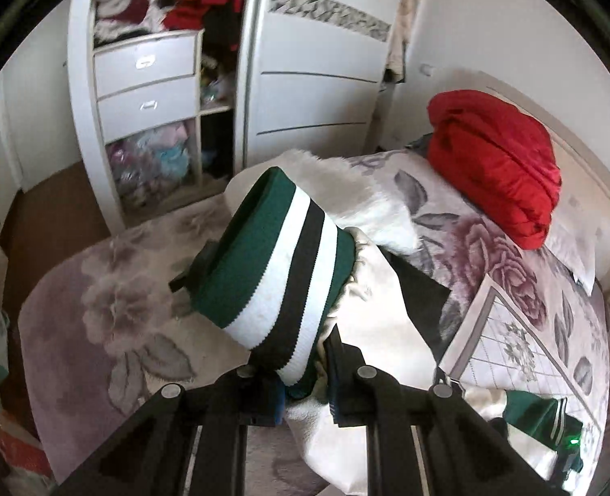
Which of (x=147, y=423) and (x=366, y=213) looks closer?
(x=147, y=423)

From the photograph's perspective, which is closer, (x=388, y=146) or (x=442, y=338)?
(x=442, y=338)

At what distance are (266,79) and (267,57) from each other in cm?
10.8

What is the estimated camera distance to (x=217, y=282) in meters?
0.068

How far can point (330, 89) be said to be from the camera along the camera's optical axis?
1.118 meters

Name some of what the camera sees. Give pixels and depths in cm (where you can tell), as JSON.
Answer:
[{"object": "wardrobe", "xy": [149, 105], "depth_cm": 71.6}, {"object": "cream sleeve", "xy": [384, 308]}, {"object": "bed", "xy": [526, 348]}, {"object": "rug", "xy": [120, 308], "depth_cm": 29.4}]

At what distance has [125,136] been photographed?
73.2 centimetres

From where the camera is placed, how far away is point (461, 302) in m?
0.415

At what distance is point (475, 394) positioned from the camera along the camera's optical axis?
274mm

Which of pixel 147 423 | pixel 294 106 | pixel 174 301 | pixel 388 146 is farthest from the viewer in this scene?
pixel 388 146

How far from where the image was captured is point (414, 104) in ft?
4.722

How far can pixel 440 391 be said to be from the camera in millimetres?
59

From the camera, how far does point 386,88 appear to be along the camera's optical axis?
4.482ft

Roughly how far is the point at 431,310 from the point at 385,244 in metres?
0.130

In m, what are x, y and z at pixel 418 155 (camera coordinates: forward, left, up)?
(0.933, -0.489, 0.406)

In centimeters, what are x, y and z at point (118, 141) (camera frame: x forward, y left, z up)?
(74.1, 78.5, 46.0)

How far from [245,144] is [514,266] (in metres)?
1.195

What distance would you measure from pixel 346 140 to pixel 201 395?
64.38 inches
